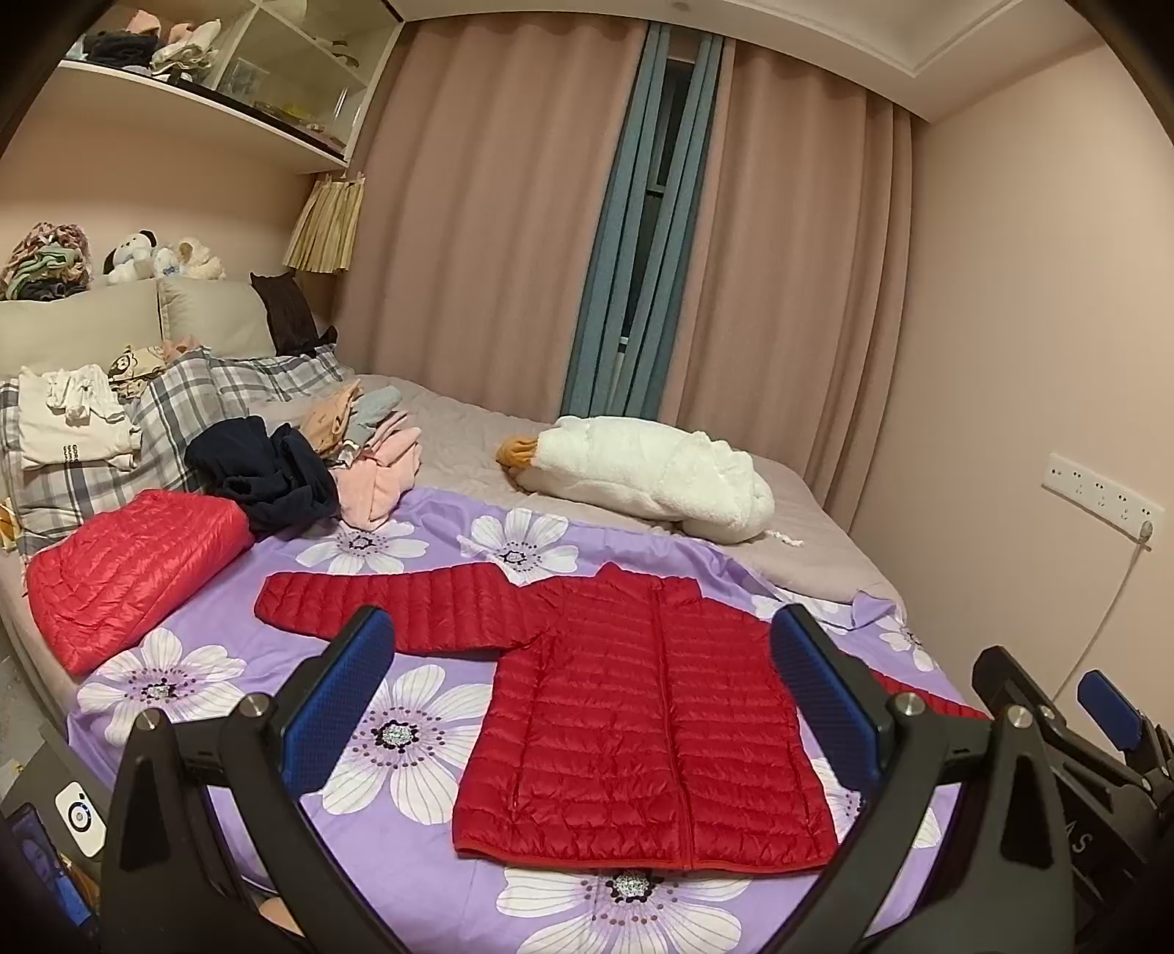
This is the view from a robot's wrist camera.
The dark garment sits 0.65 meters from the camera.
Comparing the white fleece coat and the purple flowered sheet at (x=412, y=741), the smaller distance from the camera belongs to the purple flowered sheet.
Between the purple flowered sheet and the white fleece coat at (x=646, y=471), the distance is 0.65 meters.
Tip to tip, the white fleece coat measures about 0.57 meters.
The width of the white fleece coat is 0.20 meters.
